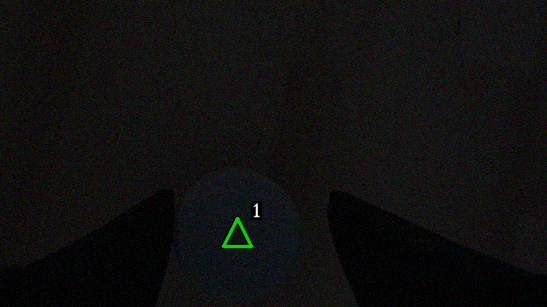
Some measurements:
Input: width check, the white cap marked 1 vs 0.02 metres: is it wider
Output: yes
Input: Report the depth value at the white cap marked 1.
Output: roughly 0.096 metres
